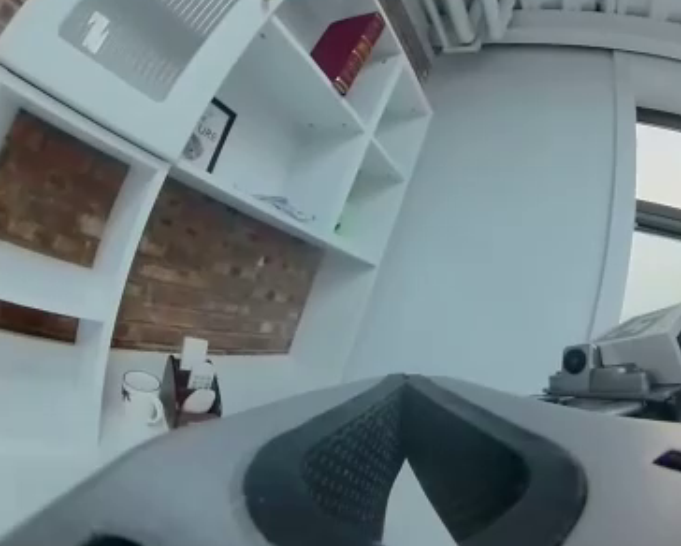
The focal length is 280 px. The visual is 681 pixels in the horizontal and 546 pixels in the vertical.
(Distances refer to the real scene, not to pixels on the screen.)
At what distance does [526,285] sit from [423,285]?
17.10 inches

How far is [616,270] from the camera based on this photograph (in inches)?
29.32

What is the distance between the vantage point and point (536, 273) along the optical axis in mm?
936

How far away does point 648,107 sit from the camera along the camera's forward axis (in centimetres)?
83.9

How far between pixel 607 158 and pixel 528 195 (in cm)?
40.9

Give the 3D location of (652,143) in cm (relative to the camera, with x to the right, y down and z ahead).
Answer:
(168.2, -68.2, 86.4)

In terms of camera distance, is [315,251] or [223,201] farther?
[315,251]

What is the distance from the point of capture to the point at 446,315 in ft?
3.678

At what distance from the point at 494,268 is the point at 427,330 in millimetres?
384

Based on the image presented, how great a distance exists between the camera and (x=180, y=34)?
12.78 inches

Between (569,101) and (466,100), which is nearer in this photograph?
(569,101)

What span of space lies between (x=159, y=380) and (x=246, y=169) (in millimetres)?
574

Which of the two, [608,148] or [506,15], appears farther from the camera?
[506,15]

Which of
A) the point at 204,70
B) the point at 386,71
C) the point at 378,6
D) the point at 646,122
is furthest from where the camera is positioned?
the point at 646,122

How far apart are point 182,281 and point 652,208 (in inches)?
76.77

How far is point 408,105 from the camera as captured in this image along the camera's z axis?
94.7 cm

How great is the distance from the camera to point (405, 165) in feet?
3.190

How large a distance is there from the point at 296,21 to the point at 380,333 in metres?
1.235

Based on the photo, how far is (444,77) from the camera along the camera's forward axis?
1.356m

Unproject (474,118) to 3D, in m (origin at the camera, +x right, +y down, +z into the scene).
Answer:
(0.663, -0.792, 1.202)

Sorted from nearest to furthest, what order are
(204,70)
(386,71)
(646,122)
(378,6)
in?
1. (204,70)
2. (378,6)
3. (386,71)
4. (646,122)

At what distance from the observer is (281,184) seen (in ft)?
2.780

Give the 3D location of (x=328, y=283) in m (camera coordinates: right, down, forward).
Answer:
(-0.046, 0.039, 1.067)
